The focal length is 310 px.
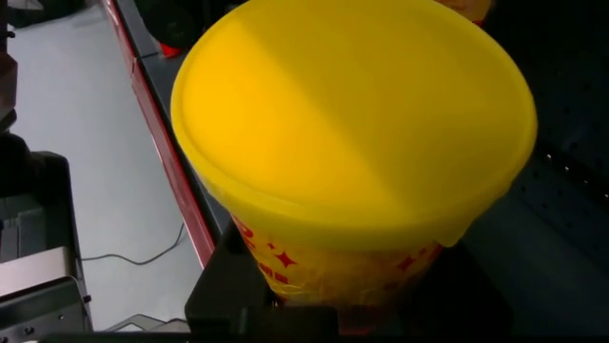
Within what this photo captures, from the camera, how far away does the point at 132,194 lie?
1.40 m

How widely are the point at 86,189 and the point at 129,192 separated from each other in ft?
0.68

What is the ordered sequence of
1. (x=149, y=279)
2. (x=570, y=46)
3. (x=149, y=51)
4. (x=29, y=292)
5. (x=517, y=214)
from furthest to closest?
1. (x=149, y=279)
2. (x=149, y=51)
3. (x=29, y=292)
4. (x=517, y=214)
5. (x=570, y=46)

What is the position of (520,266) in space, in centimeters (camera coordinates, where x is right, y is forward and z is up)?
(20.9, 29.7, -9.2)

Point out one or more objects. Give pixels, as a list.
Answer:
- bright yellow lid [352, 124]

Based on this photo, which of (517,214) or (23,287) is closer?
(517,214)

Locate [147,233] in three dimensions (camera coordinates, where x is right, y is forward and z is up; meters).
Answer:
(-0.645, 1.292, -0.264)

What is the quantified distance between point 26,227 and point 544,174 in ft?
2.19

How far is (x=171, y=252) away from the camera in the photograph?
1.26 m

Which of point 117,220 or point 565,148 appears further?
point 117,220

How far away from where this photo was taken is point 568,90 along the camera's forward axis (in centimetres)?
27.7

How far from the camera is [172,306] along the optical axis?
1131 millimetres

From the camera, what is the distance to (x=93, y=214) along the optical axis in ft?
4.39

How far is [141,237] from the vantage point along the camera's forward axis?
1.28m

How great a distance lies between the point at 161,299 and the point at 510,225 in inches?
46.81

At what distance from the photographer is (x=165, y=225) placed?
1.31 m

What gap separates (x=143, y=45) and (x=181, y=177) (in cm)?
30.9

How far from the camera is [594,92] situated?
0.858ft
